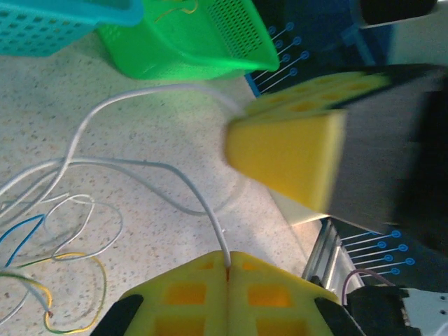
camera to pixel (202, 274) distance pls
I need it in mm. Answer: ~74 mm
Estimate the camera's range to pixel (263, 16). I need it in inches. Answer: ~25.1 in
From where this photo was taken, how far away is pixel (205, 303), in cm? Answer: ~6.2 cm
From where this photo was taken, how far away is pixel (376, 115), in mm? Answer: ~84 mm
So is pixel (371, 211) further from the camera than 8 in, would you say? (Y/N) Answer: N
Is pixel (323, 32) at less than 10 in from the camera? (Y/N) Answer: N
